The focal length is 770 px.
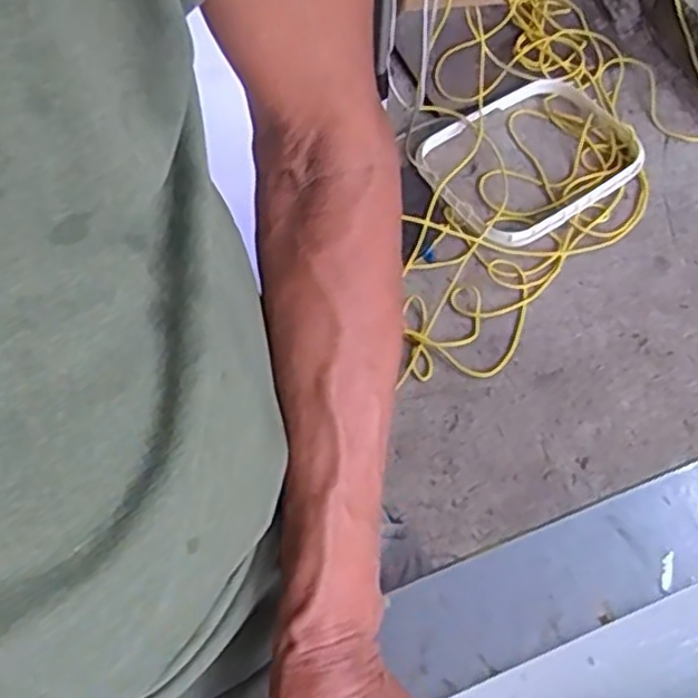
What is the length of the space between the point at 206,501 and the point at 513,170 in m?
1.432

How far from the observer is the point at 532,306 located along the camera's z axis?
143.2 centimetres

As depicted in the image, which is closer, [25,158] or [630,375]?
[25,158]

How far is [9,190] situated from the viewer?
0.208 m

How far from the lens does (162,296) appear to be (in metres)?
0.279

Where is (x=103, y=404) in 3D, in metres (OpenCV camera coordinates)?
(-0.079, 0.016, 0.259)

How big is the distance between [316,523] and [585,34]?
1.717 meters

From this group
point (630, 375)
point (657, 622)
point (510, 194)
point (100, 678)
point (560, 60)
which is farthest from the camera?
point (560, 60)

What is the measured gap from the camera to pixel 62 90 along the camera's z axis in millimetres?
196

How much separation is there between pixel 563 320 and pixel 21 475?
1308 millimetres

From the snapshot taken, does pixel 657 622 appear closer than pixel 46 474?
No

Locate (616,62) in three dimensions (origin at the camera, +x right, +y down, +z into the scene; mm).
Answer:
(627, -671, 1708)

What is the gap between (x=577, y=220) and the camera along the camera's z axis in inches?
60.26

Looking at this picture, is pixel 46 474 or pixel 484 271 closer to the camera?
pixel 46 474

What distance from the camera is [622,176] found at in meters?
1.561

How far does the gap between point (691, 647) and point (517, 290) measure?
1060 millimetres

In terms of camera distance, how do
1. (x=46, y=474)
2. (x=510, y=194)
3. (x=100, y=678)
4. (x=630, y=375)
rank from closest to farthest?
(x=46, y=474), (x=100, y=678), (x=630, y=375), (x=510, y=194)

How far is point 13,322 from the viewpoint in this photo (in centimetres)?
24.1

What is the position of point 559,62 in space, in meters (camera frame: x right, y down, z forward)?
(0.496, -0.675, 1.724)

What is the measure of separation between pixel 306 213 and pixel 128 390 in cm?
12.9

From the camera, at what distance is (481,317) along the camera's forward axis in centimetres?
142.1

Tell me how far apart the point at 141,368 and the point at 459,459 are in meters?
1.085

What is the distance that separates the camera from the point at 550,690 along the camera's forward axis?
1.394ft
